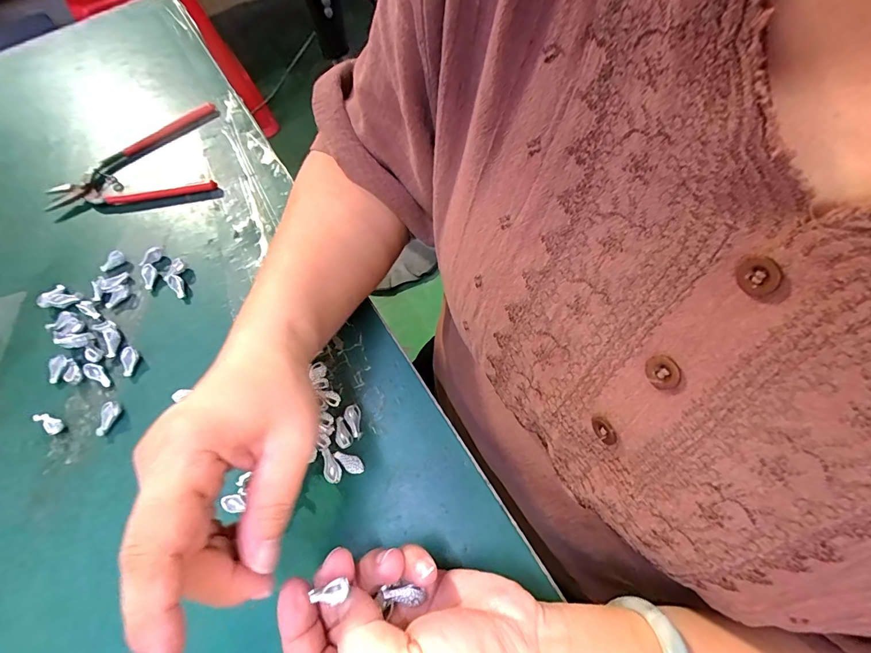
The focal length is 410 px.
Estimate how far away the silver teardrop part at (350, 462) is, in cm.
26.0
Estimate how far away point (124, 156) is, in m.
0.38
